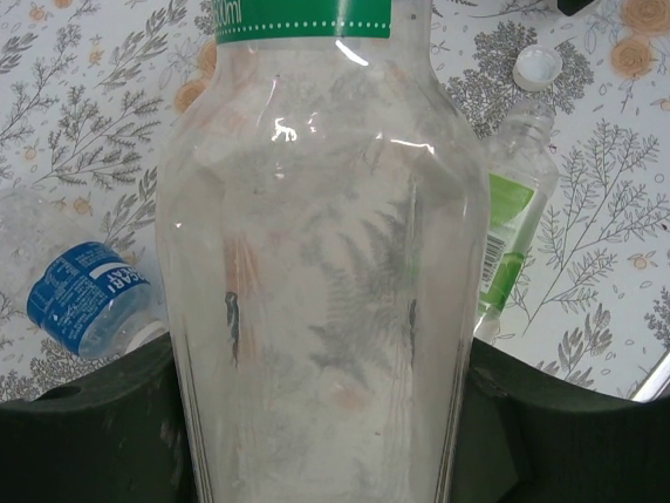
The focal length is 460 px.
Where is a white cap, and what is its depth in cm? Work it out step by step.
Location: (538, 67)
Edge pixels: (518, 85), (554, 49)
Apparent size = √((554 − 518)² + (85 − 49)²) = 51 px
Physical size ≈ 3.9 cm
Distance = focal length × physical size ÷ apparent size = 460 × 3.9 ÷ 51 = 35.2 cm
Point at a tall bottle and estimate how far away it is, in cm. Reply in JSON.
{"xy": [325, 201], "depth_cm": 7.2}
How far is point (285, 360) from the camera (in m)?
0.08
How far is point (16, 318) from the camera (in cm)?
34.2
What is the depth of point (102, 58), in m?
0.38
